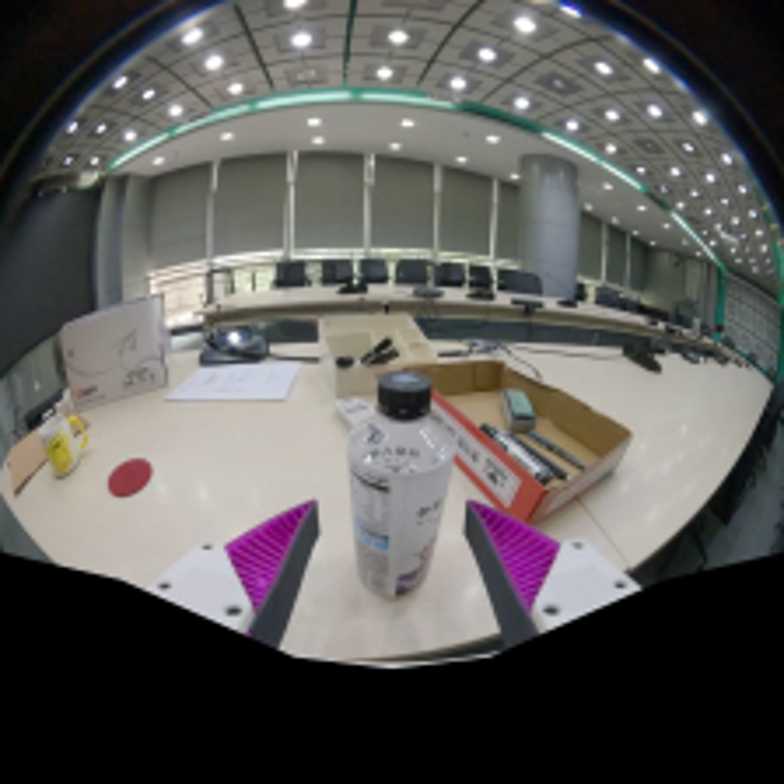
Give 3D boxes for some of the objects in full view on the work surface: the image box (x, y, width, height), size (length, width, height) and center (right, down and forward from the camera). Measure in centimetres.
1. white bottle: [350, 371, 105, 227], [6.1, 4.1, 18.9], [0.4, 8.7, 19.7] cm

